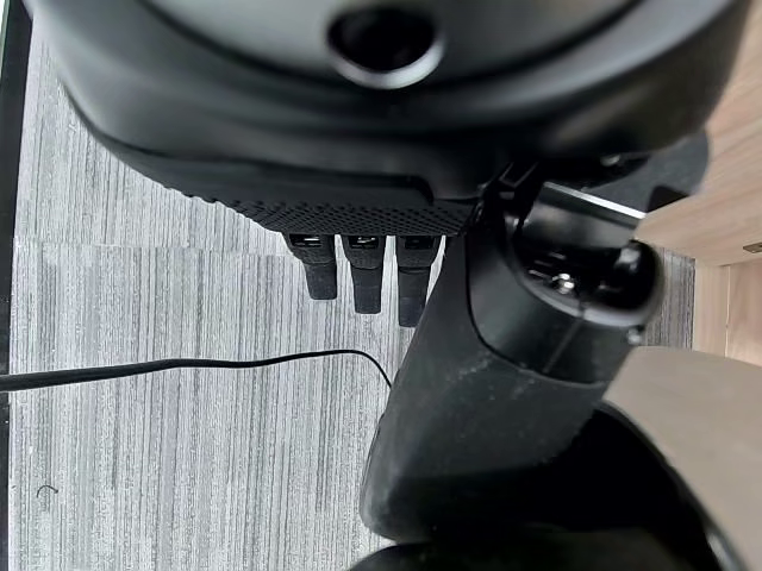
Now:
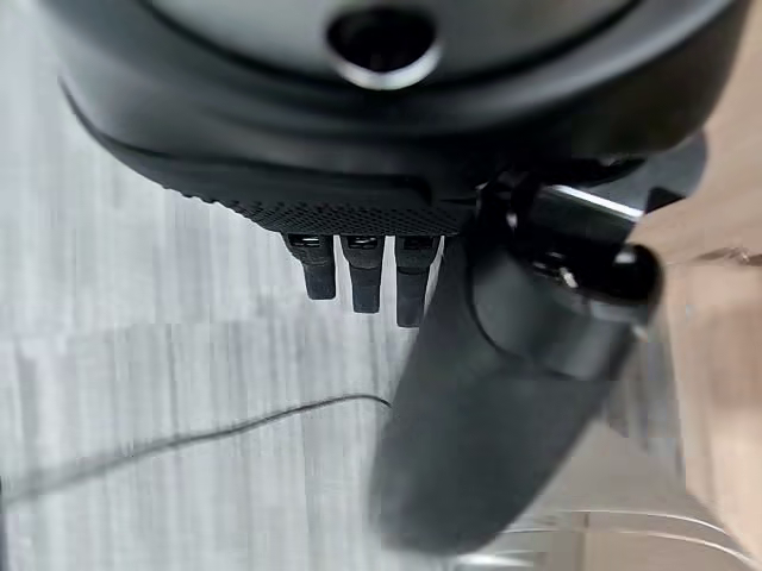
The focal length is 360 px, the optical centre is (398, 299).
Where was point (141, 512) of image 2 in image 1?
[153, 432]
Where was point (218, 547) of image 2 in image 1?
[227, 475]
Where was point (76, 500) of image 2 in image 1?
[87, 414]
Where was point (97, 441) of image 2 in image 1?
[115, 358]
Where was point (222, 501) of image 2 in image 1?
[236, 431]
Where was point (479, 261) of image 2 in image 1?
on the gripper
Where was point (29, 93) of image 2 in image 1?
out of view
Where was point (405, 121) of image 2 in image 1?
on the gripper
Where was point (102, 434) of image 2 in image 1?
[122, 351]
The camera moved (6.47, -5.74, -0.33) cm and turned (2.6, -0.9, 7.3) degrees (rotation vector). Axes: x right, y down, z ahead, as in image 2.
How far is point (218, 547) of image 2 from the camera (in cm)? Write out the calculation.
Same point in image 1: (227, 475)
Lens distortion: small
Without the rotation = (227, 475) rotated by (-2.6, 0.9, -7.3) degrees = (255, 515)
Parallax in x = 255 - 218 = 37 px
Pixels from centre = 255 - 398 = -143 px
Depth = (focal length * move right - pixels from centre * move ahead) / parallax = (360 * 6.47 - (-143) * (-0.33)) / 37 = (2329.2 - 47.19) / 37 = 2282.01 / 37 = 61.7 cm
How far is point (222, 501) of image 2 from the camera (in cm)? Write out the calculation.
Same point in image 1: (236, 431)
Lens distortion: small
Without the rotation = (236, 431) rotated by (-2.6, 0.9, -7.3) degrees = (259, 468)
Parallax in x = 259 - 222 = 37 px
Pixels from centre = 259 - 398 = -139 px
Depth = (focal length * move right - pixels from centre * move ahead) / parallax = (360 * 6.47 - (-139) * (-0.33)) / 37 = (2329.2 - 45.87) / 37 = 2283.33 / 37 = 61.7 cm
